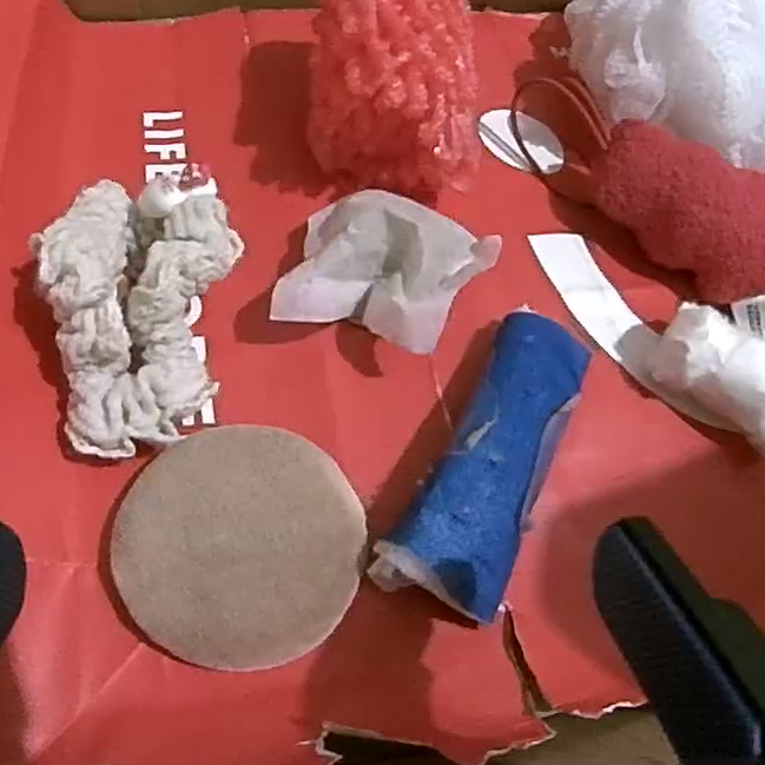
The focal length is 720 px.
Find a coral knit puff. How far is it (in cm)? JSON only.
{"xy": [395, 65], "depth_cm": 17.4}
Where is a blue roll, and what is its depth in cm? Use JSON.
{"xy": [489, 460], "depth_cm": 14.7}
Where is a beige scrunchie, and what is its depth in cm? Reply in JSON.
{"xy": [136, 318], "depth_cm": 15.6}
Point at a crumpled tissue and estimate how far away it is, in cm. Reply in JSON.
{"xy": [389, 271], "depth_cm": 17.3}
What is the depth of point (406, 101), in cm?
17.4
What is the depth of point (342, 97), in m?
0.181
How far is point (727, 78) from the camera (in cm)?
19.0
